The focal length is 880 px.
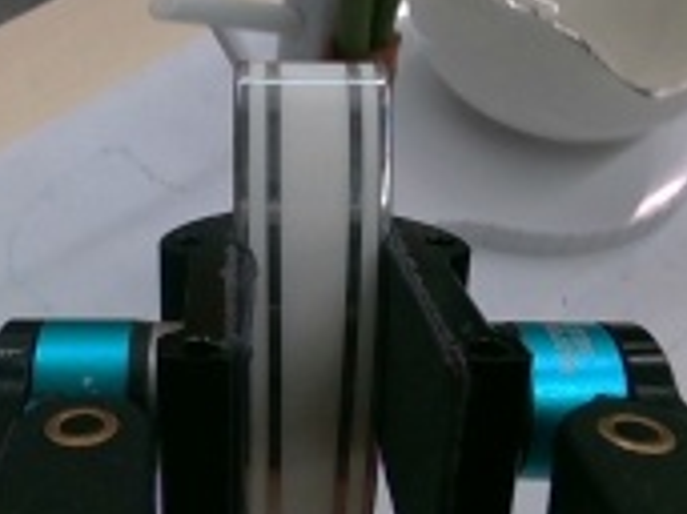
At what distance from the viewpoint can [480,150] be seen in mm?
370

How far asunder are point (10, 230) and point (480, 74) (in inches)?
7.58

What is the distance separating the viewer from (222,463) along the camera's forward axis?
0.079 metres

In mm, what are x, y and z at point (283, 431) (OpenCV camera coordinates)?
(-7, 19, 94)

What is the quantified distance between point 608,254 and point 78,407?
32.4 cm

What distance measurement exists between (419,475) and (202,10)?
0.141 m

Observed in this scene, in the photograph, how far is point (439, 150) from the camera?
36.7cm

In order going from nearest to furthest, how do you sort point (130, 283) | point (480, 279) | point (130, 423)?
point (130, 423) → point (130, 283) → point (480, 279)

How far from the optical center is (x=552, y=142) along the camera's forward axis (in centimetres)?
37.9

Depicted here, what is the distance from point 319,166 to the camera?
0.309 ft

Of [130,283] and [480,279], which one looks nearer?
[130,283]

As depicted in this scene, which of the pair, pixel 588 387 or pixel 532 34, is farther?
pixel 532 34

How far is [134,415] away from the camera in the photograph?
0.234 ft

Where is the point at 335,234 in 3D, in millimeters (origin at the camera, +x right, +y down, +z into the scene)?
(-1, -2, 94)

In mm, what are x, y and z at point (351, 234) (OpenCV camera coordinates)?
(0, -2, 95)

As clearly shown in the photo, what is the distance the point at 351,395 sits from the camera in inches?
3.73

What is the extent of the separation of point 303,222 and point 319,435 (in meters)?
0.023

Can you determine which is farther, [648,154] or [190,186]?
[648,154]

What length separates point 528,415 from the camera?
80mm

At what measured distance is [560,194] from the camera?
36.4 centimetres

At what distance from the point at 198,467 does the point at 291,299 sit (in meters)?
0.022

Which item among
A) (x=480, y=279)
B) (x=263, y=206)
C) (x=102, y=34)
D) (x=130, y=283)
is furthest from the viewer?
(x=102, y=34)

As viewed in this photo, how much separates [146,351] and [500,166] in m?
0.299
